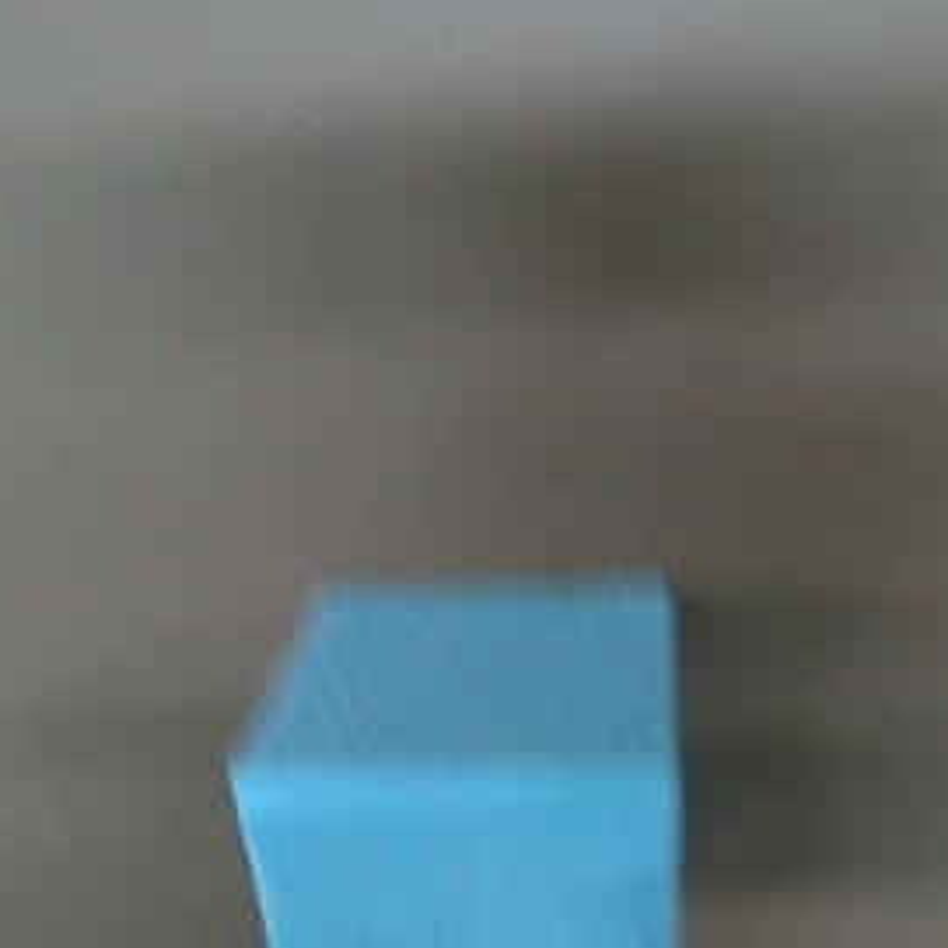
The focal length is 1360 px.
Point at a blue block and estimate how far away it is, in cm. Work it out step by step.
Position in the image: (456, 760)
Endpoints: (251, 853), (681, 845)
Size in pixels = sqrt((681 - 251)^2 + (853 - 845)^2) = 430 px
Physical size ≈ 6.1 cm
Distance = focal length * physical size / size in pixels = 1360 * 6.1 / 430 = 19.3 cm
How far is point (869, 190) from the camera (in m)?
0.206
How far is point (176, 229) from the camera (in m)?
0.210
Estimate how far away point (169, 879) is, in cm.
27.3
